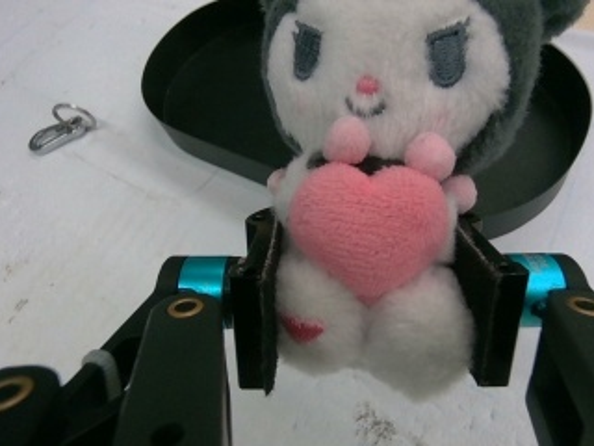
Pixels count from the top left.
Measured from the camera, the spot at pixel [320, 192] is 7.6 centimetres away.
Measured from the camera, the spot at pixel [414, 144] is 7.7 centimetres away.
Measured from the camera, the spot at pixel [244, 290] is 7.2 centimetres away.
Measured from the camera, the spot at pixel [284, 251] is 8.7 centimetres away.
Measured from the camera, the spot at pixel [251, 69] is 32.1 centimetres away.
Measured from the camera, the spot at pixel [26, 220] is 29.6 centimetres away.
